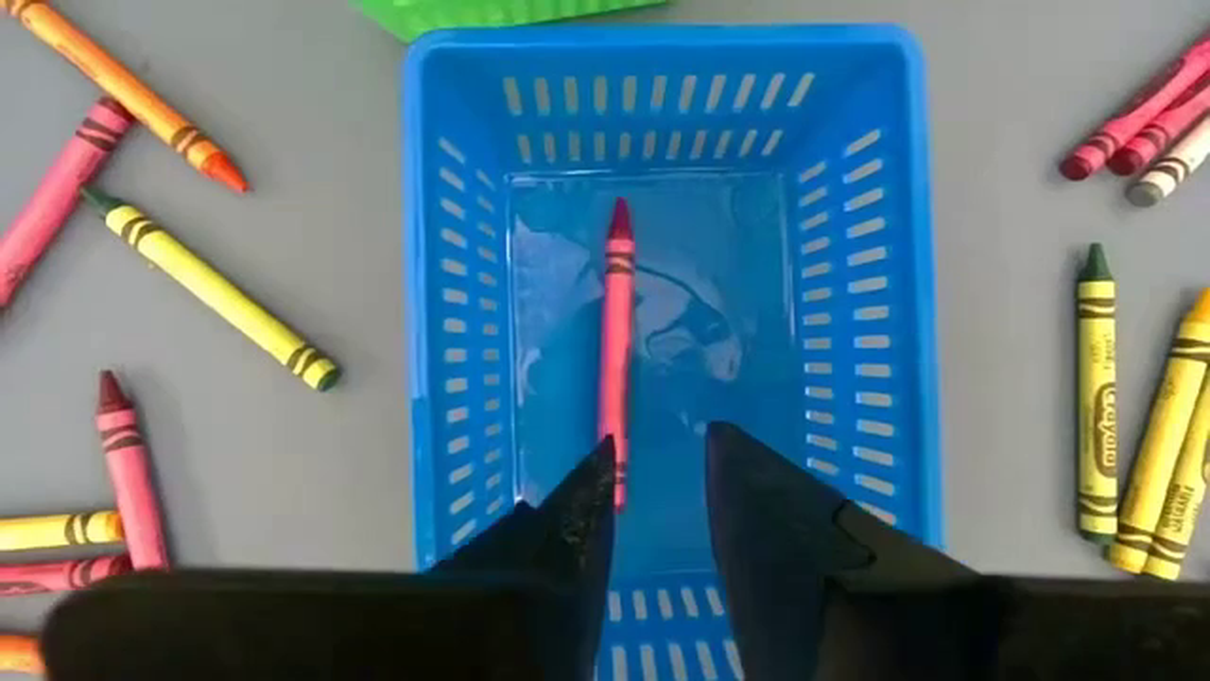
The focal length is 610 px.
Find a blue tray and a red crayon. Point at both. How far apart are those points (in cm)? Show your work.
Blue tray: pixel (439, 284), depth ≈ 13.9 cm
Red crayon: pixel (615, 341), depth ≈ 17.9 cm
Offset in the image plane ≈ 4.2 cm
Depth offset = 17.9 − 13.9 = 4.0 cm
Straight-line distance = √(offset in the image plane² + depth offset²) = √(4.2² + 4.0²) = 5.8 cm
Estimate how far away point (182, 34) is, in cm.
18.8
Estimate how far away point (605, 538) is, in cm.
6.5
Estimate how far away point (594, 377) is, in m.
0.186
